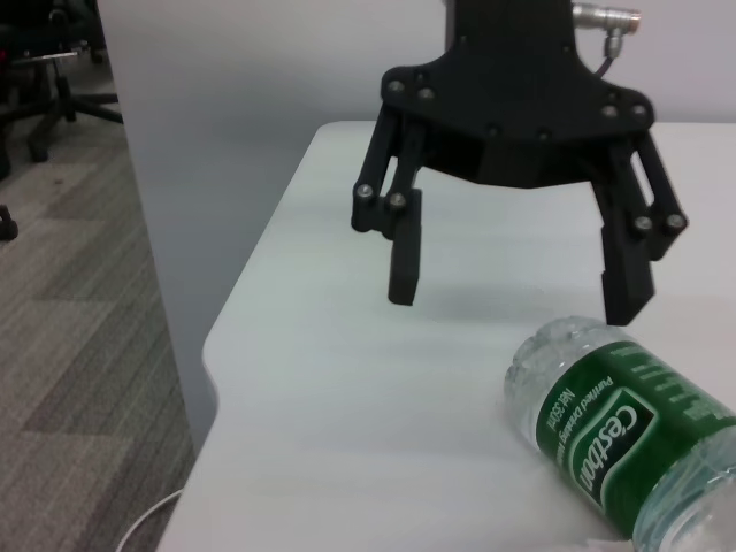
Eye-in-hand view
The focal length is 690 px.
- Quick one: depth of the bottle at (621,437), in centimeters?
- 24 cm
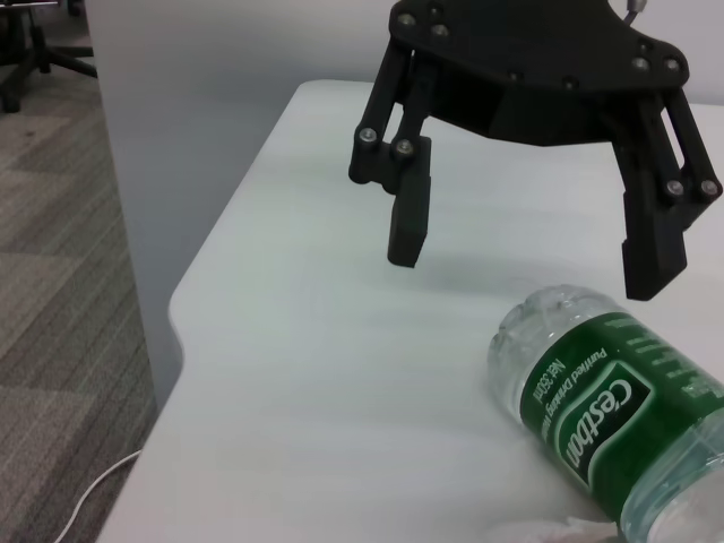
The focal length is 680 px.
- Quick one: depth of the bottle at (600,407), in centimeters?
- 23 cm
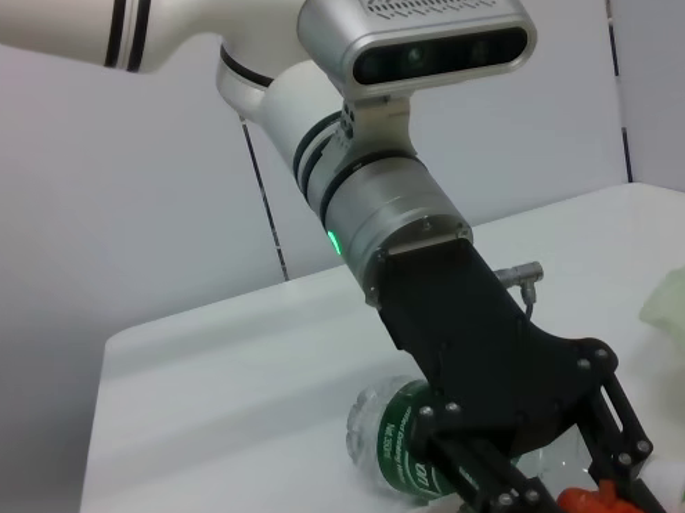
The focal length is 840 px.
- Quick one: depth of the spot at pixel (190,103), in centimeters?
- 84 cm
